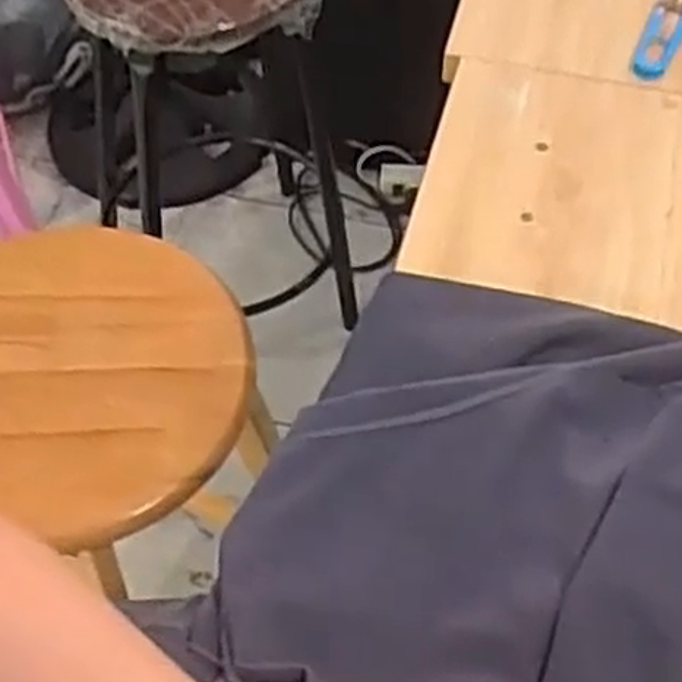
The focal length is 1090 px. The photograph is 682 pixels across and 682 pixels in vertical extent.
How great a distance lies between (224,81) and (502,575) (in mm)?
1401

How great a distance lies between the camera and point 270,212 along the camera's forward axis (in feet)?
5.531

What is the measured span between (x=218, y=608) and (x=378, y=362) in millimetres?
162

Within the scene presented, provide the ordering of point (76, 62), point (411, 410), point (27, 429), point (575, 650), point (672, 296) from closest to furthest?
1. point (575, 650)
2. point (411, 410)
3. point (672, 296)
4. point (27, 429)
5. point (76, 62)

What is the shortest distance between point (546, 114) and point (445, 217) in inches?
4.22

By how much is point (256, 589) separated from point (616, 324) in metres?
0.250

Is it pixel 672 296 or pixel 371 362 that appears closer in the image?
pixel 371 362

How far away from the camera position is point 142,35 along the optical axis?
110.2 centimetres

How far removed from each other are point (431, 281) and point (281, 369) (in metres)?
0.877

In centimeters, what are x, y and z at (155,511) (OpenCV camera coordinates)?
(-12.7, 11.7, 75.9)

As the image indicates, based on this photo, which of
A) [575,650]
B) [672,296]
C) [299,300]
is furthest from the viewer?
[299,300]

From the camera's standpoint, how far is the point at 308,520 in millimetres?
529

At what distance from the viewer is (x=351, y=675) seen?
48.6cm

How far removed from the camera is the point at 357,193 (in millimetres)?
1700

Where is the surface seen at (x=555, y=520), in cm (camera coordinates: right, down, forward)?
(10.2, 8.5, 51.7)

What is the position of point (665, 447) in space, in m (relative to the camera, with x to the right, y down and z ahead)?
(0.162, 0.053, 0.543)

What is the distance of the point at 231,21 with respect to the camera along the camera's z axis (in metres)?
1.098

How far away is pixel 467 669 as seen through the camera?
1.593 feet

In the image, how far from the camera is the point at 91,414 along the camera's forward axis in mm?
784

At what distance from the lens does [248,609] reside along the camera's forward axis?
0.505 m

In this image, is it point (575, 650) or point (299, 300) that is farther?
point (299, 300)

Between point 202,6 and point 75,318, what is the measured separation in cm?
41.8

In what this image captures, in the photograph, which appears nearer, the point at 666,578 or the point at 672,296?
the point at 666,578
